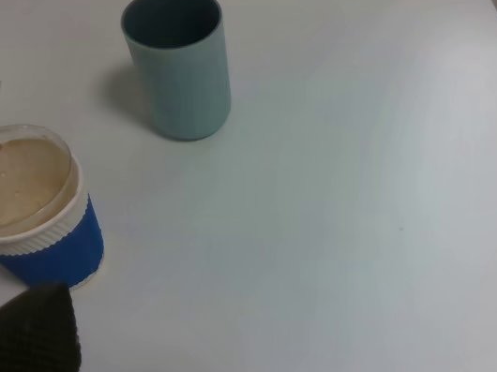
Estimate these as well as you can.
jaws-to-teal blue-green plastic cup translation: 8.3 centimeters left, 0.8 centimeters up, 28.3 centimeters forward
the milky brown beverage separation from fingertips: 26.3 centimeters
